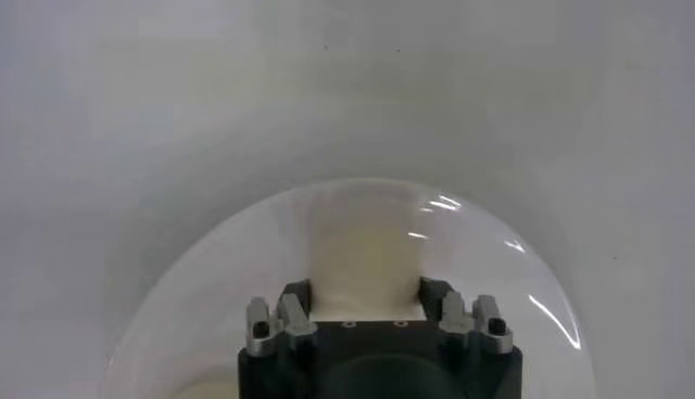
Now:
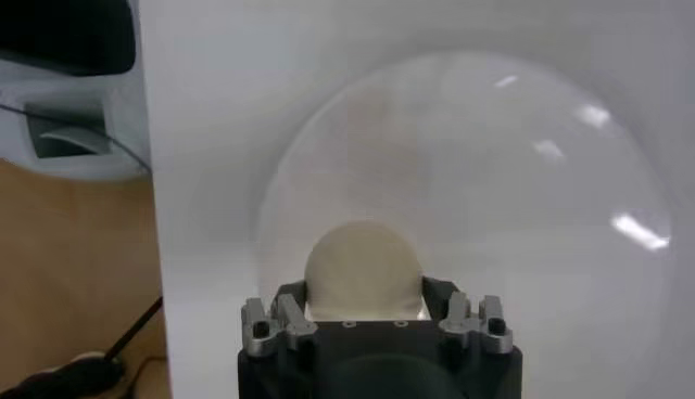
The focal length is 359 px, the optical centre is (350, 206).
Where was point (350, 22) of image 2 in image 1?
[246, 121]
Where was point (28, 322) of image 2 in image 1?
out of view
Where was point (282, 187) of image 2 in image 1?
[144, 331]
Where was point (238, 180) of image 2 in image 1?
[89, 313]
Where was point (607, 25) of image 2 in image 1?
[533, 142]
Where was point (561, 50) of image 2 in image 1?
[487, 166]
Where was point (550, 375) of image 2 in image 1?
out of view
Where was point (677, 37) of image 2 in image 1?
[598, 159]
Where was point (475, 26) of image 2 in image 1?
[393, 135]
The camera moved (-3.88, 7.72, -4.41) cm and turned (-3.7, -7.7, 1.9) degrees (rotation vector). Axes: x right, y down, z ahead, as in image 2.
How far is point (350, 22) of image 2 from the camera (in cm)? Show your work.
In image 1: (246, 121)
Lens distortion: small
With the camera's turn undone = (246, 121) rotated by (3.7, 7.7, -1.9) degrees = (292, 102)
Shift in y = 102 - 22 = 80 px
Pixels from centre = 102 - 206 = -104 px
Depth = (focal length · move down - pixels from centre · move ahead) / shift = (359 · 7.72 - (-104) · (-4.41)) / 80 = (2771.48 - 458.64) / 80 = 2312.84 / 80 = 28.9 cm
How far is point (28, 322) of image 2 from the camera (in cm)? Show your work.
In image 1: out of view, so can't triangulate
Depth by eye ≈ 101.5 cm
